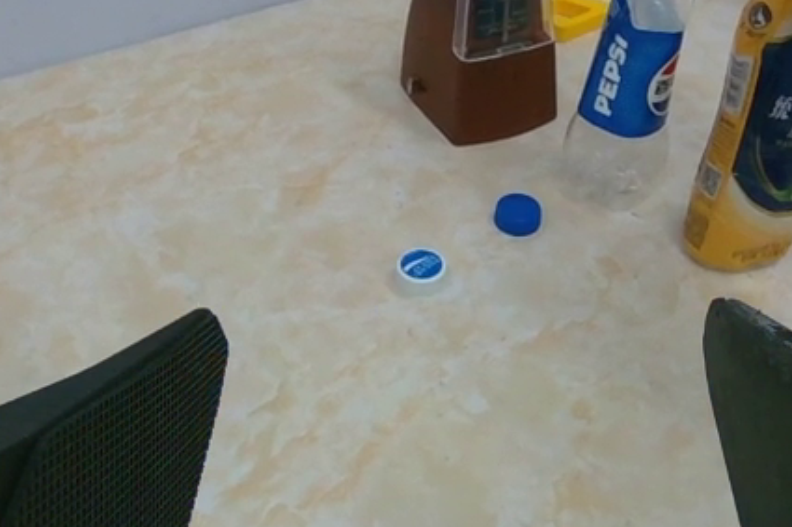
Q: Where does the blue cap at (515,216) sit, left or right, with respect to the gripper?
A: Right.
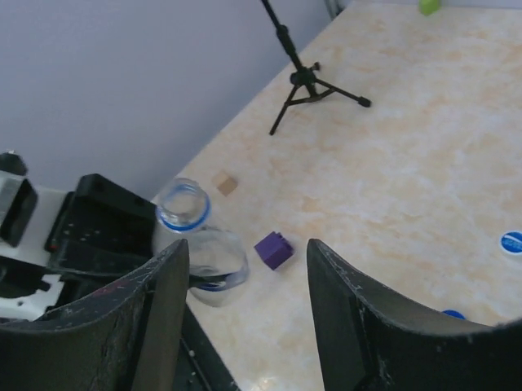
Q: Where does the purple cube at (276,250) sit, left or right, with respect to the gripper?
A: Right.
